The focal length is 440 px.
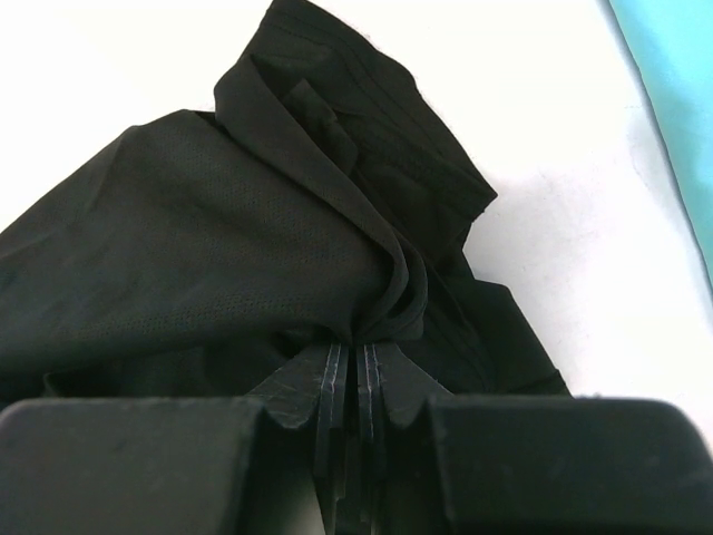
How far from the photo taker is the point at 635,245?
0.210m

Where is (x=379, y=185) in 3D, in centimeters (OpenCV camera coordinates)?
(1.2, -3.7, 20.2)

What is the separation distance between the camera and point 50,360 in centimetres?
16.3

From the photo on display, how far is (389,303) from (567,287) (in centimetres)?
12.0

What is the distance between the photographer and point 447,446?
0.031 m

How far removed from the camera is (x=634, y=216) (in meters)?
0.210

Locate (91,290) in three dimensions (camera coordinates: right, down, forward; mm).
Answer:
(-96, 9, 159)

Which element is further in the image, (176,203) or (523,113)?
(523,113)

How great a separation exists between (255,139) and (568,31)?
15.9cm

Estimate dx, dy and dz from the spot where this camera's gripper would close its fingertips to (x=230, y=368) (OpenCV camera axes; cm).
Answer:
(-4.9, 2.4, 3.2)

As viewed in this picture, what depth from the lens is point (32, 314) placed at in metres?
0.166

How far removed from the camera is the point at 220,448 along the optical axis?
30 millimetres

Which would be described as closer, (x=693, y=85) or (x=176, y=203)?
(x=176, y=203)

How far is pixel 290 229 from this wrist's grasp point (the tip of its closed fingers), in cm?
3.6

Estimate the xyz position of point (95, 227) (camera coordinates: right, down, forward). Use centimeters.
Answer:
(-10.0, -1.5, 16.8)

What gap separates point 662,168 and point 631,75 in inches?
1.85

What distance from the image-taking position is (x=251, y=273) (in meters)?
0.139

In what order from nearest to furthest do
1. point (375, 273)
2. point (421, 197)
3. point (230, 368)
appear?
1. point (375, 273)
2. point (230, 368)
3. point (421, 197)

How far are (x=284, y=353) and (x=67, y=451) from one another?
0.146 m

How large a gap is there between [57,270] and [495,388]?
192mm

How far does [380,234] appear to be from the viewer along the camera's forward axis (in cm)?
14.1

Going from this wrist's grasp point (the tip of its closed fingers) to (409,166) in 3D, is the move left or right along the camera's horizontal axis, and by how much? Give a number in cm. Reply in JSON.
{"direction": "right", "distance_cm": 2.8}

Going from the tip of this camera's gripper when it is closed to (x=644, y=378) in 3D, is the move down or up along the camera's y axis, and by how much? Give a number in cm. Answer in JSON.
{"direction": "down", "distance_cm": 3.7}

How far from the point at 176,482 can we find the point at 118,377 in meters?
0.196

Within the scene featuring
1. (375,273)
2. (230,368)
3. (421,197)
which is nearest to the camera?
(375,273)

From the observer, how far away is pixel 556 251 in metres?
0.210
